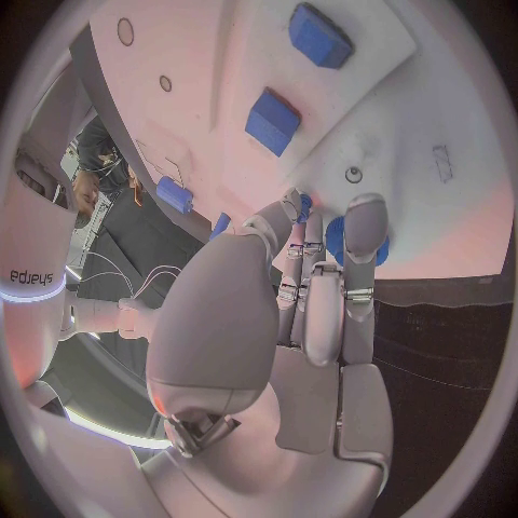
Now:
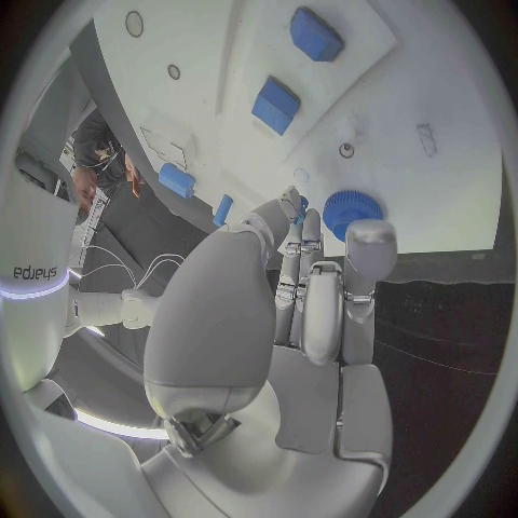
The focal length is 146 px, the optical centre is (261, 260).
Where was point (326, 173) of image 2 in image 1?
[329, 197]
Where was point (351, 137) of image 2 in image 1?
[359, 159]
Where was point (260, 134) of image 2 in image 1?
[257, 153]
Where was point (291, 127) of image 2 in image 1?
[291, 147]
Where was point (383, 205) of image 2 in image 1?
[390, 231]
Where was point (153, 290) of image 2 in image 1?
[151, 301]
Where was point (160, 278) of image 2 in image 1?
[159, 288]
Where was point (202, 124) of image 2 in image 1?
[197, 140]
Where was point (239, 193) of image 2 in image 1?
[236, 212]
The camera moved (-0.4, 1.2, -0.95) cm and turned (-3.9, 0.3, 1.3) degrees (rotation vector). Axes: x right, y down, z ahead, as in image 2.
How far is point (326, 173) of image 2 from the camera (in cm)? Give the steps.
In image 1: (329, 197)
Lens distortion: too large to triangulate
Estimated depth ≈ 10.4 cm
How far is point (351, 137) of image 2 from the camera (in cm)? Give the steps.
In image 1: (359, 159)
Lens distortion: too large to triangulate
Estimated depth ≈ 7.0 cm
